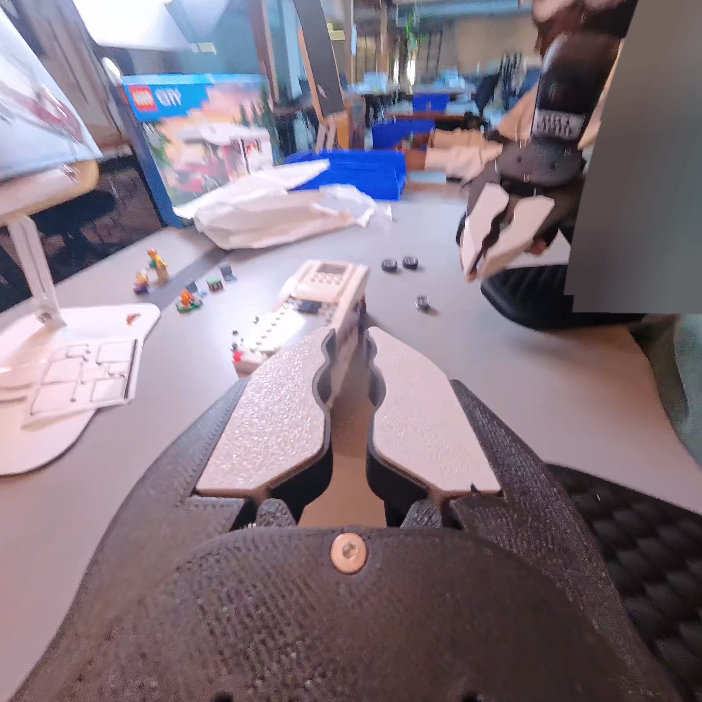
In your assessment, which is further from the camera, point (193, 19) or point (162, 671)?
point (193, 19)

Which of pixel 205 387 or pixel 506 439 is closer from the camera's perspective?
pixel 506 439

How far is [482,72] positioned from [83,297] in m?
6.485

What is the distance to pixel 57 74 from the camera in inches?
127.57

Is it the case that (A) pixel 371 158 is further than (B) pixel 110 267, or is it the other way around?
(A) pixel 371 158

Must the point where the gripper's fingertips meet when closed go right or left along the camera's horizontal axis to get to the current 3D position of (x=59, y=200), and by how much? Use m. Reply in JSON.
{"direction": "left", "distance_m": 0.263}

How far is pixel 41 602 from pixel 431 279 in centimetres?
47.0

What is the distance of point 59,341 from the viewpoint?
323 mm

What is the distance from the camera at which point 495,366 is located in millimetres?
301

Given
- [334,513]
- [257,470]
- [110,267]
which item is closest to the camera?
[257,470]

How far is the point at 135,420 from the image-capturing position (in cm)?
25.8

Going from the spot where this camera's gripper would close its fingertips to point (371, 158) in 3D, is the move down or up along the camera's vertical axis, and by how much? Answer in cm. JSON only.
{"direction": "up", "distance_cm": 54.5}

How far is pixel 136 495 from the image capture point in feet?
0.203

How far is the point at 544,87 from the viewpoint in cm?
23.1

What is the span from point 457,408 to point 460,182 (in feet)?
3.654

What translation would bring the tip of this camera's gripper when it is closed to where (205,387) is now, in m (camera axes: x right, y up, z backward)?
(-0.141, -0.044, -0.142)

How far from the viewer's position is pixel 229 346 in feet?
1.079

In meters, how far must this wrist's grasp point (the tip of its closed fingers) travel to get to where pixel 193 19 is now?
0.774

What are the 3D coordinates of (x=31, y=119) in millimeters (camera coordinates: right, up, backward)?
(-272, 197, -252)

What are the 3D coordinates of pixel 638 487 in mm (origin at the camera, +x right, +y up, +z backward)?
(206, -98, -211)

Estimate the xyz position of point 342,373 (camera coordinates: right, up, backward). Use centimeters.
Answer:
(-0.8, -2.1, -27.0)

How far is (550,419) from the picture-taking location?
0.254m

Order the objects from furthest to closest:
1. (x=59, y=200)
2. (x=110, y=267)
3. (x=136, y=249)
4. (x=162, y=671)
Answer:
(x=136, y=249)
(x=110, y=267)
(x=59, y=200)
(x=162, y=671)

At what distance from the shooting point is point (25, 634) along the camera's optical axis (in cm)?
15.8

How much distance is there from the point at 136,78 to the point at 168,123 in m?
0.062

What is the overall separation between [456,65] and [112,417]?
22.525 feet

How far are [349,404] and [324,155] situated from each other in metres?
0.871
